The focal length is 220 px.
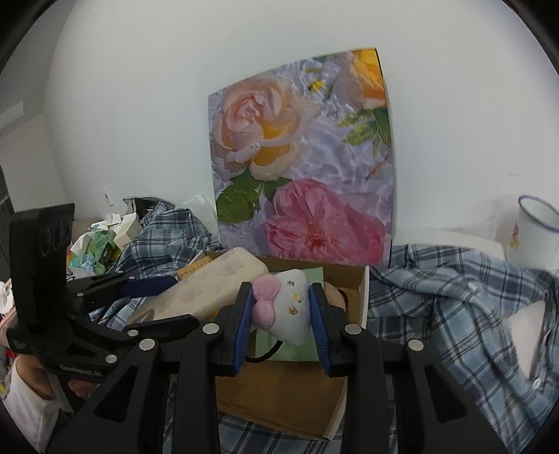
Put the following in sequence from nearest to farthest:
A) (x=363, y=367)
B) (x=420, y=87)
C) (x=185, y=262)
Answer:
(x=363, y=367), (x=420, y=87), (x=185, y=262)

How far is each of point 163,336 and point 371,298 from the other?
0.216m

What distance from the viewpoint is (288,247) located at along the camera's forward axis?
0.324m

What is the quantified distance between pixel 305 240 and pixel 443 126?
283mm

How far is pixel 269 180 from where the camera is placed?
1.014ft

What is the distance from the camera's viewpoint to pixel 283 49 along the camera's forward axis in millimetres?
255

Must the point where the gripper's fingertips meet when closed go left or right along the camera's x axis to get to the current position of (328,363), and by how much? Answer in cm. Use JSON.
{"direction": "right", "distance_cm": 1.7}

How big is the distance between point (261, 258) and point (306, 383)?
163 millimetres

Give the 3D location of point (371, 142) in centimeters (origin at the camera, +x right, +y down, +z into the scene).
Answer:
(11.0, -10.7, 22.2)

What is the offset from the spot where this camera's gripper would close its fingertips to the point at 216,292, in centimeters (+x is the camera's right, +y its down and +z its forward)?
(-5.0, 1.0, 2.9)

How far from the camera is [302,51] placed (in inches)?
9.70

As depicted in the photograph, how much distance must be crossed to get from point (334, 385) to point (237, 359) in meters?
0.144

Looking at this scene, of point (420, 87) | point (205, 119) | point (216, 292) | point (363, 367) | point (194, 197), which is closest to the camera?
point (363, 367)

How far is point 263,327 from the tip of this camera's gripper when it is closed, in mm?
32

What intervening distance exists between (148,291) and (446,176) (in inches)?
17.01

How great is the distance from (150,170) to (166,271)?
0.362 meters

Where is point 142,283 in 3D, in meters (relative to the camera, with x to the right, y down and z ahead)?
(-0.134, 0.050, 0.176)

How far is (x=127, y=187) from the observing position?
0.661 m

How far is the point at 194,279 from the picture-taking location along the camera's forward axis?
18.3 cm

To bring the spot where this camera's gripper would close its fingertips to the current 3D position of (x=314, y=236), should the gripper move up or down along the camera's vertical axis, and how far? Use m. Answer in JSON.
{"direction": "up", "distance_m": 0.032}

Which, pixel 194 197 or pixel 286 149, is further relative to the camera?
pixel 194 197

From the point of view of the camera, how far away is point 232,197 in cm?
35.6

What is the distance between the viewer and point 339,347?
71mm

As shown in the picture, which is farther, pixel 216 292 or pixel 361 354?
pixel 216 292

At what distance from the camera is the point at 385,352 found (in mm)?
64

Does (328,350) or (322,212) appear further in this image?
(322,212)

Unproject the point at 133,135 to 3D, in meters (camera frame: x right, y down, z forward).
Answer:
(-0.451, -0.303, 0.502)
